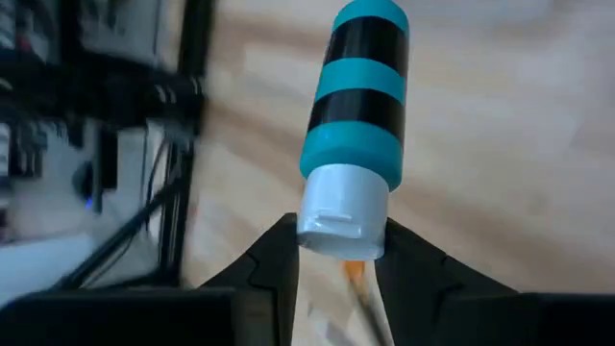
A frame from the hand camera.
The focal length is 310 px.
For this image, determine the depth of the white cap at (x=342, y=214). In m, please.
The depth of the white cap at (x=342, y=214) is 0.084 metres.
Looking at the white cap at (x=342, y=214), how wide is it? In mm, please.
Measured across, the white cap at (x=342, y=214) comes to 25 millimetres.
